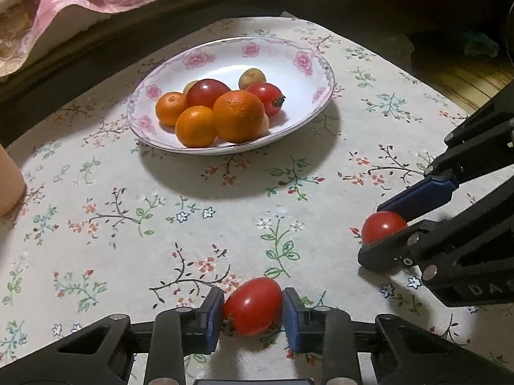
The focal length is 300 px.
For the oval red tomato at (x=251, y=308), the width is 32 millimetres.
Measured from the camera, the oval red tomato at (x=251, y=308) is 144 millimetres away.
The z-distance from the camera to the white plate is 265 millimetres.
